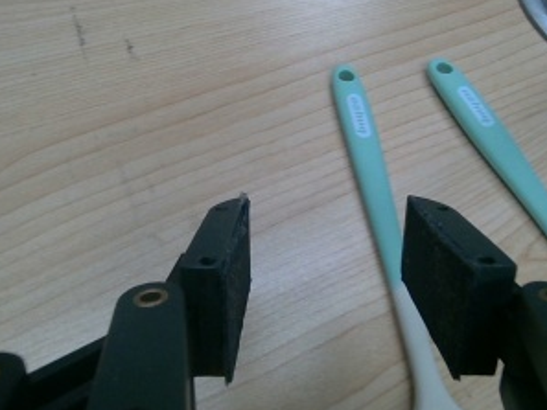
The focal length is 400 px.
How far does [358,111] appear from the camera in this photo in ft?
0.579

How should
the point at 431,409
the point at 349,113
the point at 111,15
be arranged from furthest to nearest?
the point at 111,15 → the point at 349,113 → the point at 431,409

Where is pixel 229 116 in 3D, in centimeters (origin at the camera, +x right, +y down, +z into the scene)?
(-2.0, -4.0, 18.0)

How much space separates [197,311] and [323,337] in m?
0.079

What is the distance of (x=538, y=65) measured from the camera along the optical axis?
0.206 metres

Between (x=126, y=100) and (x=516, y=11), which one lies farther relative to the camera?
(x=516, y=11)

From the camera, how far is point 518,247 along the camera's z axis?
160 mm

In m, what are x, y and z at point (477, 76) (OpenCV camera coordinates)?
(0.105, -0.066, 0.200)

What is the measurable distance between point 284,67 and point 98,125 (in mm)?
90

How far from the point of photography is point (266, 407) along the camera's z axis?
0.428ft

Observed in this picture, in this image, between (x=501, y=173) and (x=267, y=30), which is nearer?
(x=501, y=173)

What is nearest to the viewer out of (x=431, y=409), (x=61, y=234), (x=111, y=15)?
(x=431, y=409)

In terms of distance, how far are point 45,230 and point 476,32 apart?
0.760ft

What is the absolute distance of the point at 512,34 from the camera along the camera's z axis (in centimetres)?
21.5

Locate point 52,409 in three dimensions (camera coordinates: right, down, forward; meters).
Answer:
(-0.034, 0.031, 0.061)

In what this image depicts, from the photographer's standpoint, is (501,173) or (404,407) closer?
(404,407)

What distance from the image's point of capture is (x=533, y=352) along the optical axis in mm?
60

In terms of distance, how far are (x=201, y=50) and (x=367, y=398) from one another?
6.65 inches

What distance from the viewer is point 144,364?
54 millimetres

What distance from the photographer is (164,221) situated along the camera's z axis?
0.157 metres

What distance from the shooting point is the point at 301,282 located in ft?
0.490

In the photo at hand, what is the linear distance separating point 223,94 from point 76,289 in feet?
0.338

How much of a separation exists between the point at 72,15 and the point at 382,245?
18.8cm
